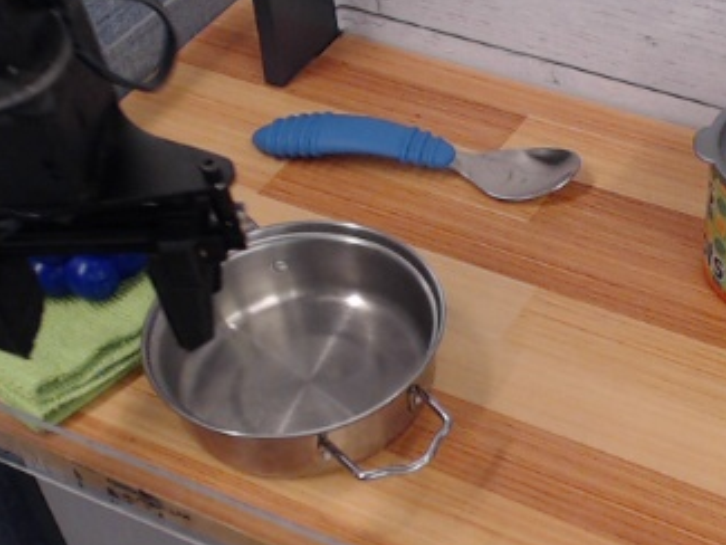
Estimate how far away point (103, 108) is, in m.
0.385
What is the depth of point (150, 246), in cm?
38.2
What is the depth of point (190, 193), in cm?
37.3
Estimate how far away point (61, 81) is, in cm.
35.4
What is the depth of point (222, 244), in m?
0.392
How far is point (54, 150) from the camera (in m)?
0.353
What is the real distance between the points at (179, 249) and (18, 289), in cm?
7.2
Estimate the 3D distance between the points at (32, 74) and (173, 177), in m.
0.051
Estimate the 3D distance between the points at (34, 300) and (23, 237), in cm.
4.6
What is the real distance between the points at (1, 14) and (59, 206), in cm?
6.3
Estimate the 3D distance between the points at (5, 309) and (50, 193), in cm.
6.0
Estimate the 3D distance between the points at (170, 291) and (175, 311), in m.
0.010
